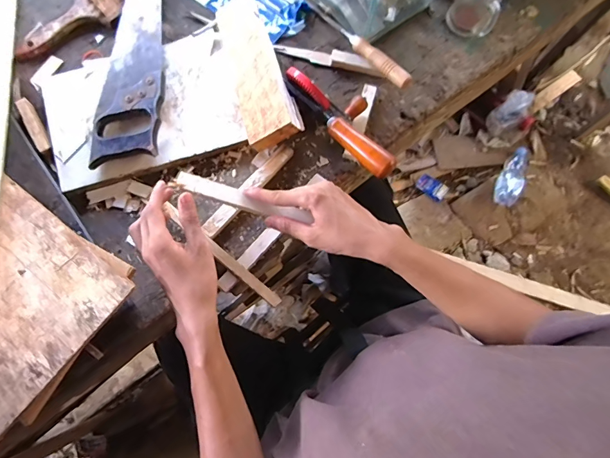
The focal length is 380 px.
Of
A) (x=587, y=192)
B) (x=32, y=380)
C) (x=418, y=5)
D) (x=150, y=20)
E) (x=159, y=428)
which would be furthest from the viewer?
(x=587, y=192)

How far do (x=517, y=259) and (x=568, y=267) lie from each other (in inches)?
6.26

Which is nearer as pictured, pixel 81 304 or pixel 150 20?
pixel 81 304

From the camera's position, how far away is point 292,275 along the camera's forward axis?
1.074 m

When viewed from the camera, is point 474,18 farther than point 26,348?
Yes

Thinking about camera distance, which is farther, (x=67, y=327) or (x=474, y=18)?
(x=474, y=18)

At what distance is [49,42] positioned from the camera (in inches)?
22.78

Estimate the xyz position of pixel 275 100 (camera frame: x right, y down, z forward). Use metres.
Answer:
(-0.040, -0.172, 0.501)

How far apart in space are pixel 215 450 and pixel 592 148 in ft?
5.714

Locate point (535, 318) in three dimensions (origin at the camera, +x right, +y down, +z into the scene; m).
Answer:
(0.241, 0.093, 0.409)

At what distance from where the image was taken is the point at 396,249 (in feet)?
1.391

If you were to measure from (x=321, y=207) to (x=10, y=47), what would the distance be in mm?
516

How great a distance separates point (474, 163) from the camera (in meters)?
1.425

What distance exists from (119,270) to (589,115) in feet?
6.008

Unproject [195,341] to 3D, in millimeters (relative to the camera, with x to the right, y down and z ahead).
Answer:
(-116, 118, 396)

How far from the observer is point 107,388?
1.076 metres

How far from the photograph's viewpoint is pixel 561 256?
1.364m

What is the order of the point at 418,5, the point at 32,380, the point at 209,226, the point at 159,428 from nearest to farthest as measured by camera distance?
the point at 32,380 → the point at 209,226 → the point at 418,5 → the point at 159,428

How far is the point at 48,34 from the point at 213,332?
547mm

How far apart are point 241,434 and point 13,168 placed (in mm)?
466

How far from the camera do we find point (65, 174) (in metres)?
0.513

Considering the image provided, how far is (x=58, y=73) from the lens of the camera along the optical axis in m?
0.560

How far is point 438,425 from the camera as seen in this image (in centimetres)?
27.4
